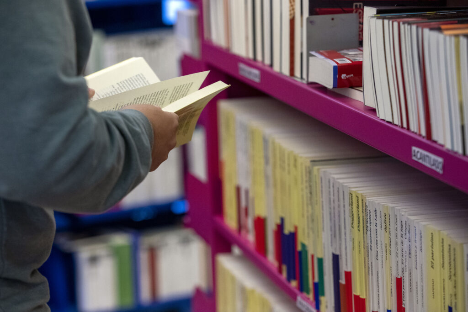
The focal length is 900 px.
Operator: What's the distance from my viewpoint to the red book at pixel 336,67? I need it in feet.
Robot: approximately 5.5 feet
